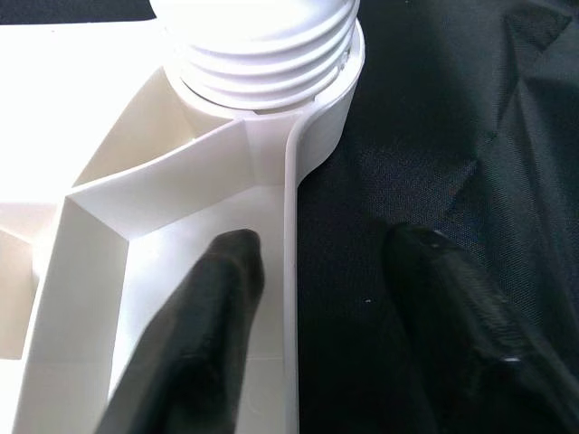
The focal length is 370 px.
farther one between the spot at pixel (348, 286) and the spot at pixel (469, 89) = spot at pixel (469, 89)
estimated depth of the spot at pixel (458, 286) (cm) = 6.5
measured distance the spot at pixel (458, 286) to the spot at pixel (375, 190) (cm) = 6.3
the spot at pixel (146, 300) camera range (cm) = 12.5
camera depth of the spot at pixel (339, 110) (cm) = 10.6
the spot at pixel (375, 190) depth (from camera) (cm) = 12.4
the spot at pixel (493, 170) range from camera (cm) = 12.4
